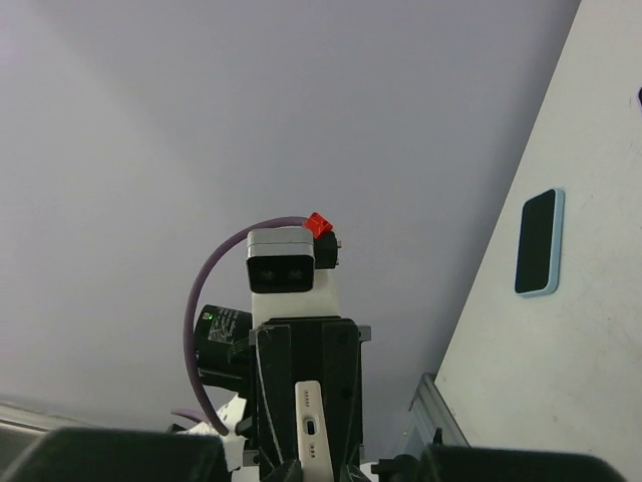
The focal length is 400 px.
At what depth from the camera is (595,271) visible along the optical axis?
16.40 inches

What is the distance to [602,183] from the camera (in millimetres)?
430

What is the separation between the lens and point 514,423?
491 mm

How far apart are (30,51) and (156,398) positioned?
0.611 meters

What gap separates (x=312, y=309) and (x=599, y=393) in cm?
33.5

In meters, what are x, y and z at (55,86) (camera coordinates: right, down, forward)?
(-0.388, -0.225, 0.575)

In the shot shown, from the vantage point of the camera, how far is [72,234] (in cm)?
64.7

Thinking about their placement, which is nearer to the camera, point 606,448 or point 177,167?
point 606,448

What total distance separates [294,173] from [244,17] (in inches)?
9.23

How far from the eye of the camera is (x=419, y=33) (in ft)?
1.879

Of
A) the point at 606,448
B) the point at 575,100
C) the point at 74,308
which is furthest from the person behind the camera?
the point at 74,308

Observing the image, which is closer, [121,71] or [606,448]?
[606,448]

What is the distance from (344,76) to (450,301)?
16.63 inches

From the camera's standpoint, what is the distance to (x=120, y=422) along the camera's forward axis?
761 mm

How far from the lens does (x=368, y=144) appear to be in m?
0.617

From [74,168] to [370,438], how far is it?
72.8 cm

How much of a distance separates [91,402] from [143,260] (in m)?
0.318

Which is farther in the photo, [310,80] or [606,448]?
[310,80]

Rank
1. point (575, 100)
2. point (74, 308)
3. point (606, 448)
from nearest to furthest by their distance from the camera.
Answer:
point (606, 448)
point (575, 100)
point (74, 308)

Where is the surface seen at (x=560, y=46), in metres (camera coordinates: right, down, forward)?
(0.356, -0.285, 0.577)

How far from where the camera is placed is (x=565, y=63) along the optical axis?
1.743ft

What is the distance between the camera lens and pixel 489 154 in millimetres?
629

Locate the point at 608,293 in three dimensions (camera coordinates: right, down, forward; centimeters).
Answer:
(29.3, 5.5, 39.5)
